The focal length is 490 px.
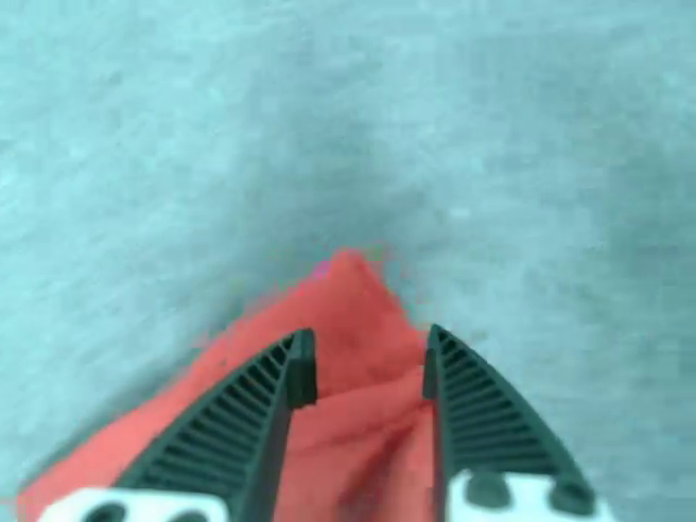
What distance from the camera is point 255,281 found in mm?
223

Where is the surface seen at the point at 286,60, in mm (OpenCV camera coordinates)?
(-31, -103, 250)

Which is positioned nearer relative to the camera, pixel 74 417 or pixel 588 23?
pixel 74 417

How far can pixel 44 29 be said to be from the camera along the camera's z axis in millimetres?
256

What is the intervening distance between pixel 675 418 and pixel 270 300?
0.593 ft

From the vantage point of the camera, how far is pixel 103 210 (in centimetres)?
23.1

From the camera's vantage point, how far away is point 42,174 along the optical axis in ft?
0.775

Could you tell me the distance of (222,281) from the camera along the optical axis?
8.78 inches

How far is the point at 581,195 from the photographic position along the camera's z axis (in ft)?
0.761

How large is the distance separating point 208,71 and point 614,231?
21.1 centimetres

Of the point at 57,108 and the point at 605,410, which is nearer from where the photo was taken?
the point at 605,410

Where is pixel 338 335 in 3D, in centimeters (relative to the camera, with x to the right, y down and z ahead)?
(-0.4, 3.0, 20.3)

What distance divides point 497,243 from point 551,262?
0.084 ft

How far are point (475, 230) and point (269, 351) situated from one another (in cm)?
14.0

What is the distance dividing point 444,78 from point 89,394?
221 mm

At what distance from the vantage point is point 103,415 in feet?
0.686

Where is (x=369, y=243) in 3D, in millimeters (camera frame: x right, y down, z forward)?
(10, -9, 227)

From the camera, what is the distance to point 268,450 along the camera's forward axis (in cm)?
9.2

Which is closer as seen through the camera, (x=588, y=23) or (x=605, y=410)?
(x=605, y=410)

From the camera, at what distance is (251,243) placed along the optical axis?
227 mm

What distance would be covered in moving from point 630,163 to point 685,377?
0.100 metres
